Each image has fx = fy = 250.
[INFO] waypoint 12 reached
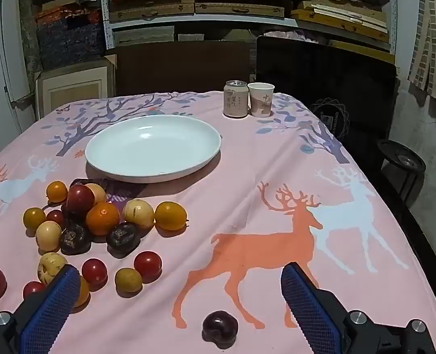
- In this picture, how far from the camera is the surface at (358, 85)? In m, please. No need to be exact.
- 1.34 m.
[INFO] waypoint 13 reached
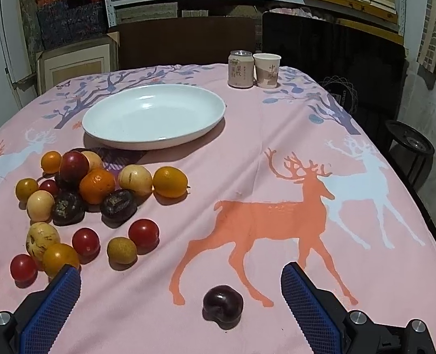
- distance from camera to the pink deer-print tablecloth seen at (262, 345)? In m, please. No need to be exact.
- 0.16 m.
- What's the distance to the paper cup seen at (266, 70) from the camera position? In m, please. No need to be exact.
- 0.58 m.
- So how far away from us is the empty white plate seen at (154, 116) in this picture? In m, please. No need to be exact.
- 0.46 m.
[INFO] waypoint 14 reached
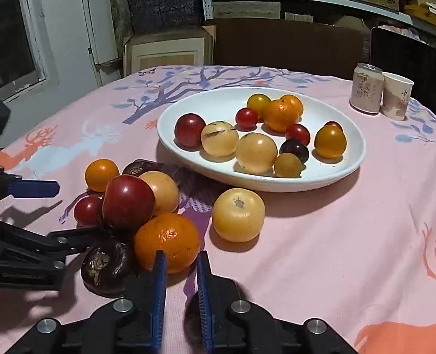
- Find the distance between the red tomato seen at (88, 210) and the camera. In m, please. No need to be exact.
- 0.19 m.
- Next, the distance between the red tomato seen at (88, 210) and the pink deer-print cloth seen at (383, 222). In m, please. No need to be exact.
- 0.27 m.
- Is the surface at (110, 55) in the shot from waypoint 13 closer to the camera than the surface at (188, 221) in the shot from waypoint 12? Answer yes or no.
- No.
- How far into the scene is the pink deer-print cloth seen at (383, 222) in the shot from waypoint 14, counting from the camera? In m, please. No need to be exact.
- 0.19 m.
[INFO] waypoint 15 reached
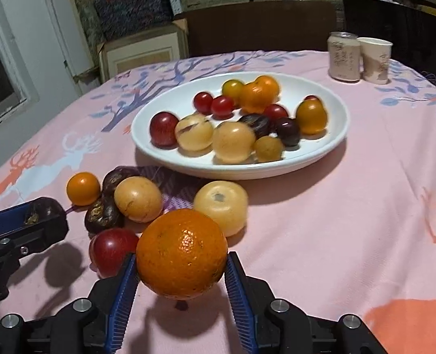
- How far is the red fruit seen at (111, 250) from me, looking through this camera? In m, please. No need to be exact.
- 0.14 m.
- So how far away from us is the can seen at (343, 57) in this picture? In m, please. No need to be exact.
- 0.38 m.
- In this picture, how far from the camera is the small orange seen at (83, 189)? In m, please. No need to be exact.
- 0.22 m.
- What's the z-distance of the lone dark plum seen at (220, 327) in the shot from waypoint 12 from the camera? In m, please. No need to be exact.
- 0.19 m.
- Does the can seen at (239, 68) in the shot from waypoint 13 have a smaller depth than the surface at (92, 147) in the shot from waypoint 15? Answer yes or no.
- No.
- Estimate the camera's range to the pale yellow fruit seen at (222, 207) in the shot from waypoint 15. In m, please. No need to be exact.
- 0.17 m.
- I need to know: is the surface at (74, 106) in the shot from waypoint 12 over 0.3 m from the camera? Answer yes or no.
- Yes.
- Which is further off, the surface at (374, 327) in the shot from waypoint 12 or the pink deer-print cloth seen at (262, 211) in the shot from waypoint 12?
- The pink deer-print cloth seen at (262, 211) in the shot from waypoint 12.
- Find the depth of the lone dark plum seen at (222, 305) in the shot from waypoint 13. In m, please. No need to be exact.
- 0.17 m.
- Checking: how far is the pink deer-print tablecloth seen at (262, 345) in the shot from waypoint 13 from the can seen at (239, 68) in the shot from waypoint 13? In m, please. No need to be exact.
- 0.57 m.
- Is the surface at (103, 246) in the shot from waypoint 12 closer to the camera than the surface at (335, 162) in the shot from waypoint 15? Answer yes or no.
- No.
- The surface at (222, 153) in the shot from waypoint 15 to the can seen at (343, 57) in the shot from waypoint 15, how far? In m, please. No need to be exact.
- 0.34 m.
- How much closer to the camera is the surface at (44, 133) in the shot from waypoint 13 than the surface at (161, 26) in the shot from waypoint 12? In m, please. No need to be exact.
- 0.89 m.
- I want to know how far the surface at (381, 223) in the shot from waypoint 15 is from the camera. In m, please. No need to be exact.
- 0.16 m.
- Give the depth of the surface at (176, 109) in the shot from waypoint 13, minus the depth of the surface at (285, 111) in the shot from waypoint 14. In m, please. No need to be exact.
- 0.18 m.
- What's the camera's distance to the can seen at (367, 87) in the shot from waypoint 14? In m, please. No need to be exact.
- 0.39 m.
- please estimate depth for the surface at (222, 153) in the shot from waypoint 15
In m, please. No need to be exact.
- 0.23 m.
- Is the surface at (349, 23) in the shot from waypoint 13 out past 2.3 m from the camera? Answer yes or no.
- No.
